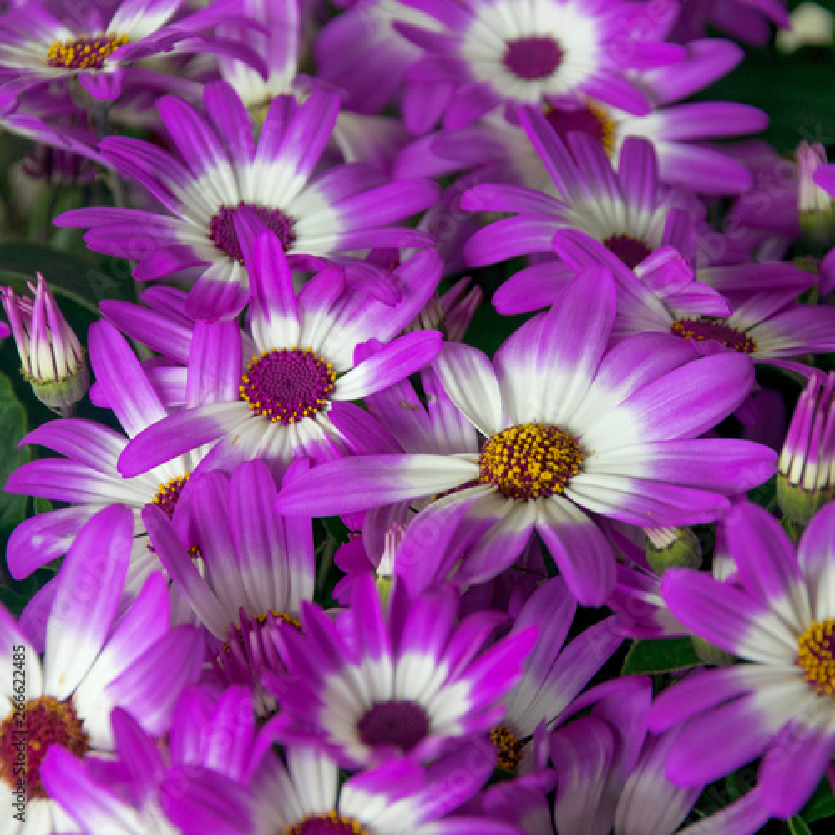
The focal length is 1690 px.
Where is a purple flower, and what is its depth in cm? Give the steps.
Location: (566, 445)
Edges: (276, 505), (747, 394)
Span in the image = sqrt((747 - 276)**2 + (505 - 394)**2) = 484 px
Physical span ~ 5.7 cm
Distance = focal length * physical span / span in the image = 1690 * 5.7 / 484 = 19.9 cm
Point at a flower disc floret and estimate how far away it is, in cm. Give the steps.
Location: (530, 461)
Edges: (480, 466), (581, 455)
Span in the image = sqrt((581 - 480)**2 + (466 - 455)**2) = 102 px
Physical span ~ 1.2 cm
Distance = focal length * physical span / span in the image = 1690 * 1.2 / 102 = 19.9 cm
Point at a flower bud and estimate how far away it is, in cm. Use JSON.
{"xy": [672, 548], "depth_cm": 18.9}
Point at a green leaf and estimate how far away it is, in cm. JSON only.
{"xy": [660, 657], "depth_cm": 18.9}
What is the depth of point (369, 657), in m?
0.178
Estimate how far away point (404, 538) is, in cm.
18.6
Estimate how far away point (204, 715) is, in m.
0.171
